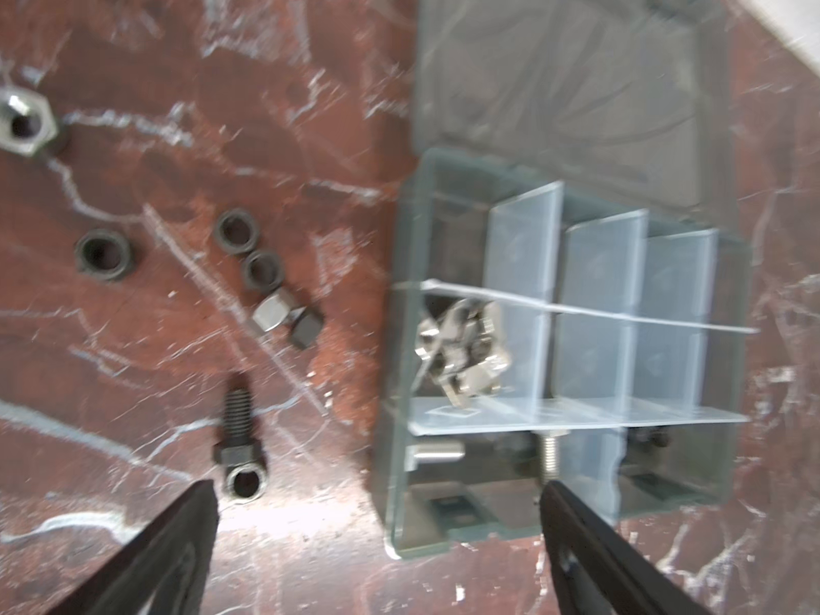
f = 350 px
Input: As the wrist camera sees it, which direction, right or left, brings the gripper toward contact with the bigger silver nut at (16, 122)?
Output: left
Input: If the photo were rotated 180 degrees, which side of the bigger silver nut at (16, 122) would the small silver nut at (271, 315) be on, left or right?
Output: left
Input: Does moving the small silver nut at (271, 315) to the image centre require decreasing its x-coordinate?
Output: no
